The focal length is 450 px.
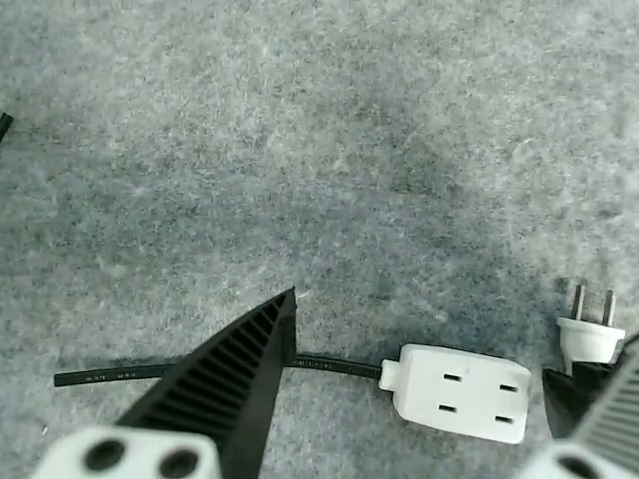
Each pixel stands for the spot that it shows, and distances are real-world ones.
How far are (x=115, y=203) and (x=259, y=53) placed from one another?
9.0 cm

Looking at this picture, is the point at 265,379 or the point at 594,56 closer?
the point at 265,379

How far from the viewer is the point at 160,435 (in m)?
0.075

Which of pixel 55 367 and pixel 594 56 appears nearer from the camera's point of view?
pixel 55 367

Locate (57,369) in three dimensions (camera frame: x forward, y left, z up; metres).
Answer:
(0.183, 0.106, -0.053)

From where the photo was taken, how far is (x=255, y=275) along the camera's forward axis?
0.189m

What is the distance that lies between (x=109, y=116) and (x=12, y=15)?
0.212ft

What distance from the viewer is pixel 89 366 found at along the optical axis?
0.183 m

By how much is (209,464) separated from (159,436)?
0.035 feet

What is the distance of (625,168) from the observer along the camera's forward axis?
20.2 cm

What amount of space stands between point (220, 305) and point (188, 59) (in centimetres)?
10.8

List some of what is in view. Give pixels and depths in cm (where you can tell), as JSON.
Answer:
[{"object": "black cord", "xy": [142, 372]}, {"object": "white outlet block", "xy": [459, 392], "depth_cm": 17.3}, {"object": "white two-prong plug", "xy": [590, 335], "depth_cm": 19.1}]

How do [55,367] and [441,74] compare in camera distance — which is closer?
[55,367]

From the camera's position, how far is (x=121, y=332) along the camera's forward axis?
0.184 m

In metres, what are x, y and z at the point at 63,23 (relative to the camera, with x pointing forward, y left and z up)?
(0.198, 0.112, 0.095)

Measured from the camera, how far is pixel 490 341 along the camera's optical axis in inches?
7.54

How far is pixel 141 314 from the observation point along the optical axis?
185 millimetres

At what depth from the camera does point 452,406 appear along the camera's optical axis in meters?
0.172
